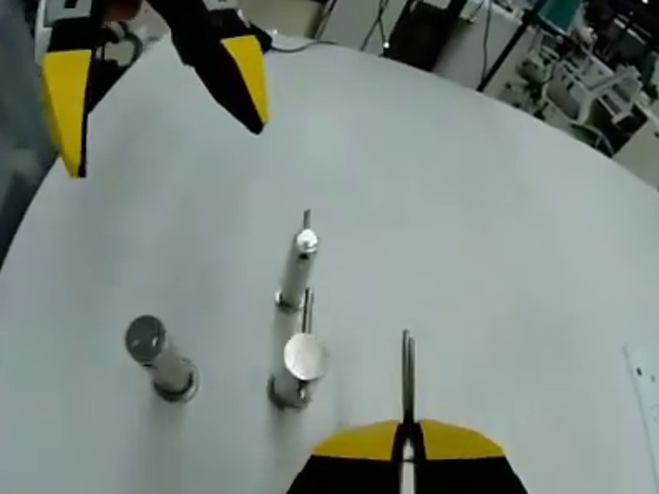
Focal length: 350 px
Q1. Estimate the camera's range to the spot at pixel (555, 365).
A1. 0.236 m.

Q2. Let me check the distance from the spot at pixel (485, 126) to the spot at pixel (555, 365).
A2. 0.348 m.

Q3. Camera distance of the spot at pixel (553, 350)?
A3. 0.245 m.

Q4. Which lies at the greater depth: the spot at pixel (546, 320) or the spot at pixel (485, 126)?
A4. The spot at pixel (485, 126).

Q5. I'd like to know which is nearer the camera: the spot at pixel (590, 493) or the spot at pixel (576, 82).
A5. The spot at pixel (590, 493).

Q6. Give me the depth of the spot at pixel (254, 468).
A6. 0.156 m.

